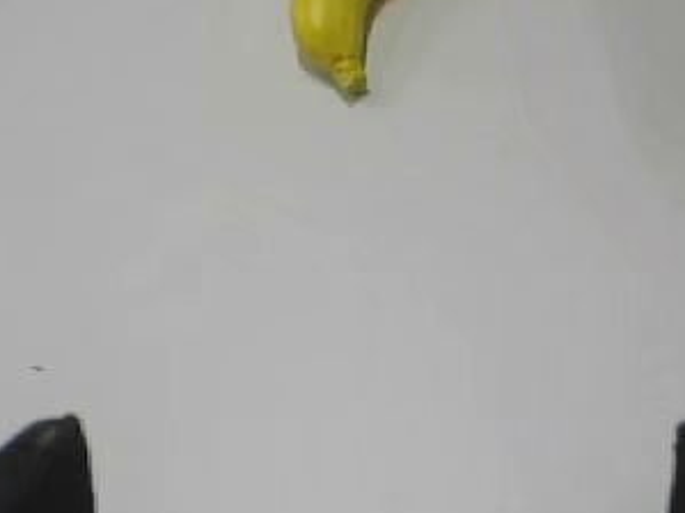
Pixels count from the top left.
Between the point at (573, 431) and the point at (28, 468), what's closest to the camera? The point at (28, 468).
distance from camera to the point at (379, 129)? 42.4 cm.
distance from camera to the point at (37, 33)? 47.7 cm.
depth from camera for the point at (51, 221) 41.4 cm.
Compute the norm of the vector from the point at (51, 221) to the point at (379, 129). 12.6 cm.
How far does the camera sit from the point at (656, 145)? 40.5 cm.
